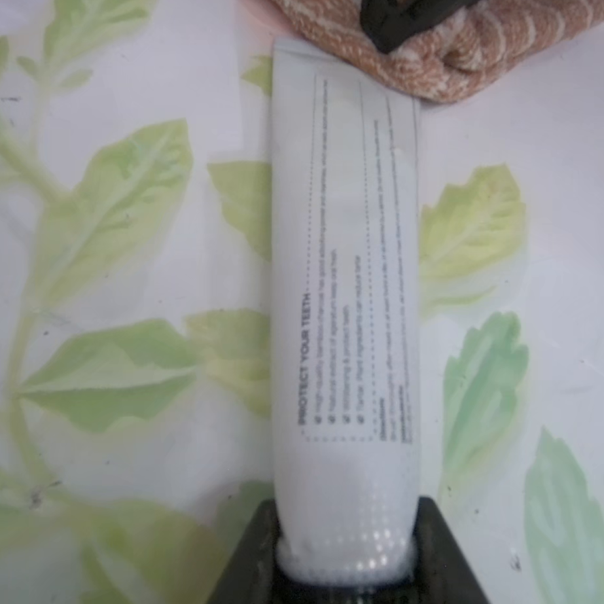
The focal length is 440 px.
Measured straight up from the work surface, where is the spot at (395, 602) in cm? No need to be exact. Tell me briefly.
Relative to the work surface, the height of the spot at (395, 602) is 2 centimeters.

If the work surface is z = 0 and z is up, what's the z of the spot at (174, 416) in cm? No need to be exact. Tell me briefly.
Measured up from the work surface, the spot at (174, 416) is at 0 centimeters.

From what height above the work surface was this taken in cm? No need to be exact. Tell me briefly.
The lens's height over the work surface is 11 centimeters.

